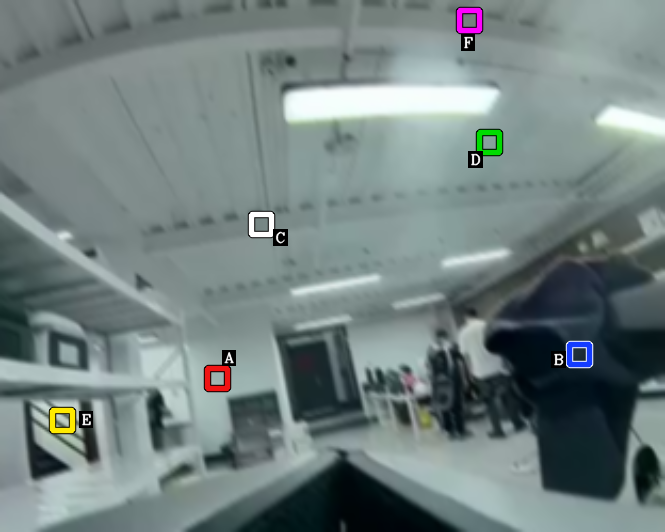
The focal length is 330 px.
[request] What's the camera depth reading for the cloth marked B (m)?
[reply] 0.17
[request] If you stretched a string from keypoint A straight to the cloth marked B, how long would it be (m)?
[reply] 5.79
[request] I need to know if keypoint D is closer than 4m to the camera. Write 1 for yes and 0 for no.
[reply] 1
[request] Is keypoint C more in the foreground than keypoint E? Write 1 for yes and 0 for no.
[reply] 1
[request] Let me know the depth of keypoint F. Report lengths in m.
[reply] 1.47
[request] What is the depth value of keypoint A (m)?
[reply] 5.24
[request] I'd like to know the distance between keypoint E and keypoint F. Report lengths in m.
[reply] 6.27
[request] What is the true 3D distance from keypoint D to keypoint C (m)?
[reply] 2.15
